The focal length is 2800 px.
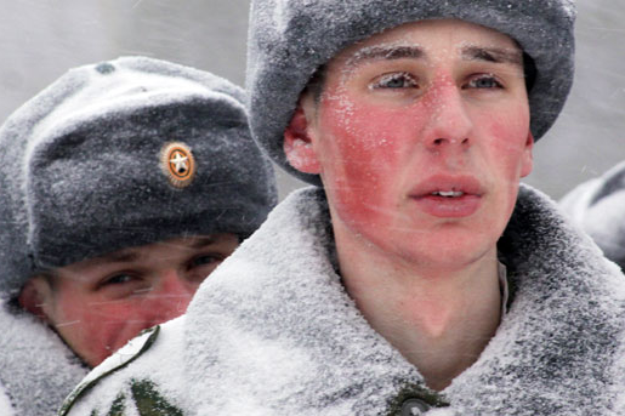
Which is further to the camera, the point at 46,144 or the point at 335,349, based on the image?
the point at 46,144

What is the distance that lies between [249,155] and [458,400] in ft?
10.0

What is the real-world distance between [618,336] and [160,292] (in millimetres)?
2724

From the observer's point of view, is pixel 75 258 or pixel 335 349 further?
pixel 75 258

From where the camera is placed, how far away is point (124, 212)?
25.3ft

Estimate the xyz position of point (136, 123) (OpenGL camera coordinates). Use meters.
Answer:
(-0.49, 0.24, -7.79)

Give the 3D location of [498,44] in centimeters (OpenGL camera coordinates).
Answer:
(37, 33, -559)

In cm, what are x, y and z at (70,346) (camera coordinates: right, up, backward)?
(-68, -39, -785)

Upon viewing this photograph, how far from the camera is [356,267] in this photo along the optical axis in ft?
18.7

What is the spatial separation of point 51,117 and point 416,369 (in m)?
2.79

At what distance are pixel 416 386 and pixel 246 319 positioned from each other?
443 millimetres

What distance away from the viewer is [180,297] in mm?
7832

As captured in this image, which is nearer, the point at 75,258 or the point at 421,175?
the point at 421,175

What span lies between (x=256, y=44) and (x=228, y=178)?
2.12 m

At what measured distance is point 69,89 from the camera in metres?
8.25

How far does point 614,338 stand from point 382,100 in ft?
2.21

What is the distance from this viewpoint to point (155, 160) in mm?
7813

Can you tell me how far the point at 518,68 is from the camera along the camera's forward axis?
568 cm

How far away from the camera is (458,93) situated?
17.9 feet

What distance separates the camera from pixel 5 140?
8.06 m

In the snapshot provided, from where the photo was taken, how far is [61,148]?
7737 millimetres
